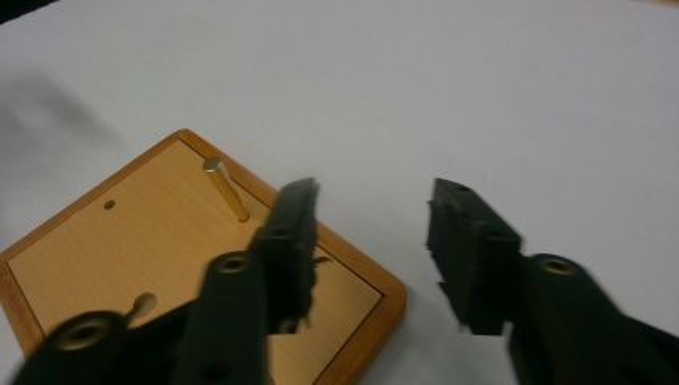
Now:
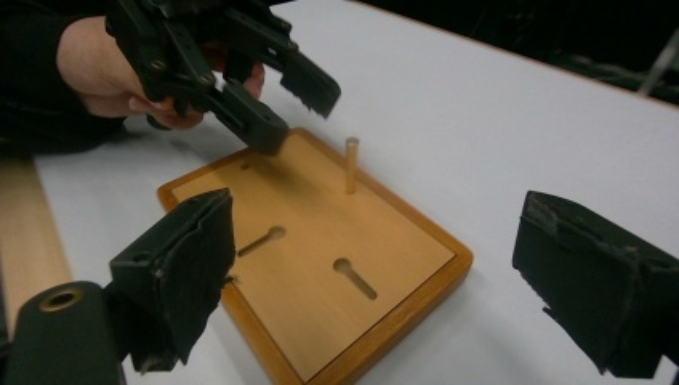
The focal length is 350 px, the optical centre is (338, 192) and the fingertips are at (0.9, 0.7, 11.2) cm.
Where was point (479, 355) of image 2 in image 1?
out of view
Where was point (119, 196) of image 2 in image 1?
out of view
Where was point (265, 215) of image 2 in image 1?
[131, 280]
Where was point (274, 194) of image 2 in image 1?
[144, 243]
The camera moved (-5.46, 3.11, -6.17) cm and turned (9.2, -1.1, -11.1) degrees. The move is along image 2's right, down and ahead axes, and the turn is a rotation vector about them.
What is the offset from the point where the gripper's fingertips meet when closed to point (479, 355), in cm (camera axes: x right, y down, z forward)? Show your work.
Match in image 1: out of view, so can't triangulate
Depth by eye ≈ 17.3 cm
Right of the camera = (x - centre x) × depth / focal length = (479 - 338) × 17.3 / 350 = 7.0 cm
Down from the camera = (y - centre y) × depth / focal length = (355 - 192) × 17.3 / 350 = 8.1 cm
Offset = (right, down, depth) - fingertips = (7.0, 8.1, 17.3) - (0.9, 0.7, 11.2) = (6.1, 7.4, 6.1) cm
Is that point where the fingertips would close? no
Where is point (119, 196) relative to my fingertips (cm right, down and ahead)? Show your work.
Match in image 1: out of view, so can't triangulate
Depth by eye ≈ 25.7 cm
Right of the camera ≈ -16.3 cm
Down from the camera ≈ 0.3 cm
Offset = (right, down, depth) - fingertips = (-16.3, 0.3, 25.7) - (0.9, 0.7, 11.2) = (-17.2, -0.4, 14.5) cm
Is that point where the fingertips would close? no
